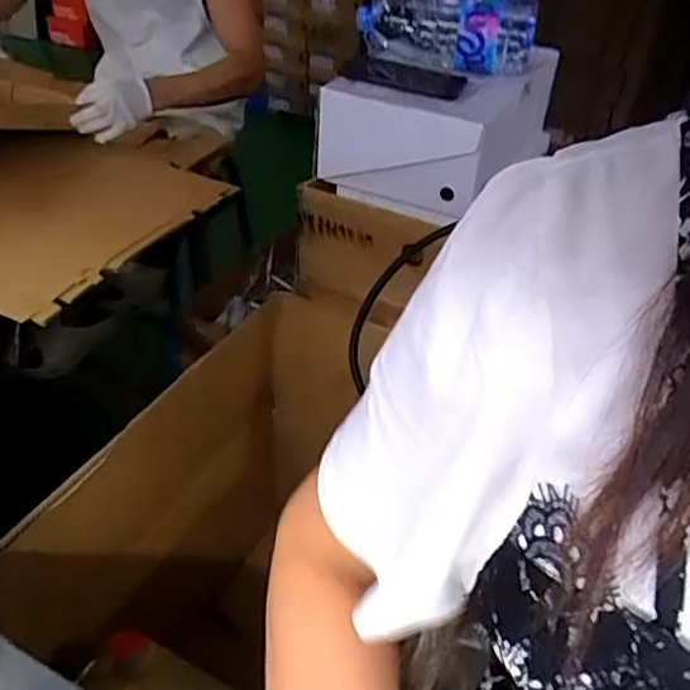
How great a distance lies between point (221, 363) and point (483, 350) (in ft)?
2.678

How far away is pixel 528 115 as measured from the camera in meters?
0.990

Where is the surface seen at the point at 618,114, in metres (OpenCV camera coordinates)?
(0.800, -0.675, 2.053)

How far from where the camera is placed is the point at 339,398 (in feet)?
3.957

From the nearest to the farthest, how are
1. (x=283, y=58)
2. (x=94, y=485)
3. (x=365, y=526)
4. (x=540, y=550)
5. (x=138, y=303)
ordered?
1. (x=540, y=550)
2. (x=365, y=526)
3. (x=94, y=485)
4. (x=138, y=303)
5. (x=283, y=58)

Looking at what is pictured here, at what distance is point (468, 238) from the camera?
22.6 cm

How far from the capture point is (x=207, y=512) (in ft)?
3.891

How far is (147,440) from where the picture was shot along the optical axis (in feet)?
3.009

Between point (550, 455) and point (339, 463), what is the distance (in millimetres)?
126

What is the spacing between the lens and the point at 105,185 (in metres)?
1.052

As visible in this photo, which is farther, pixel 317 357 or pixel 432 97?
pixel 317 357

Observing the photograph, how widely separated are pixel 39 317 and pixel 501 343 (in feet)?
2.293

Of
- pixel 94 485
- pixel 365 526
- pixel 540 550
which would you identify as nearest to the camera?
pixel 540 550

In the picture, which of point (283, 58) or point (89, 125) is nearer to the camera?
point (89, 125)

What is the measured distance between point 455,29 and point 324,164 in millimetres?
275

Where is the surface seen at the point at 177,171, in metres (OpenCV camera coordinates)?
(-0.264, -0.273, 1.105)

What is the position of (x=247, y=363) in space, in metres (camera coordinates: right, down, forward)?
(-0.149, 0.028, 1.068)

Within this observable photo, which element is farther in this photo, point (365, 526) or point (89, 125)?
point (89, 125)

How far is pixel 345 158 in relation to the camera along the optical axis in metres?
0.893

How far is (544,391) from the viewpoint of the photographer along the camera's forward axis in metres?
0.218

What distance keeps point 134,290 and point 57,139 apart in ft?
2.032

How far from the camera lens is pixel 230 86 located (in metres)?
1.247

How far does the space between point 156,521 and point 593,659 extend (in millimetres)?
905
